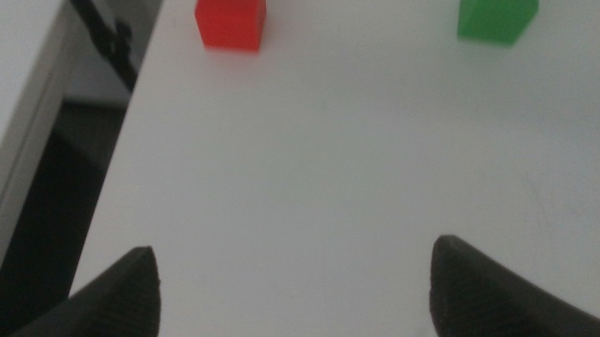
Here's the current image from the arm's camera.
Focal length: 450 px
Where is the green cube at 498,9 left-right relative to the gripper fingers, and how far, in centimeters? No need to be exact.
18 centimetres to the right
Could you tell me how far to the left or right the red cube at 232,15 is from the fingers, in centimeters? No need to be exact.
5 centimetres to the left
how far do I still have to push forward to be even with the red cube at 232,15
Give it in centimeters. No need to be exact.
About 29 centimetres
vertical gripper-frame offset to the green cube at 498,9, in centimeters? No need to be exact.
5 centimetres up
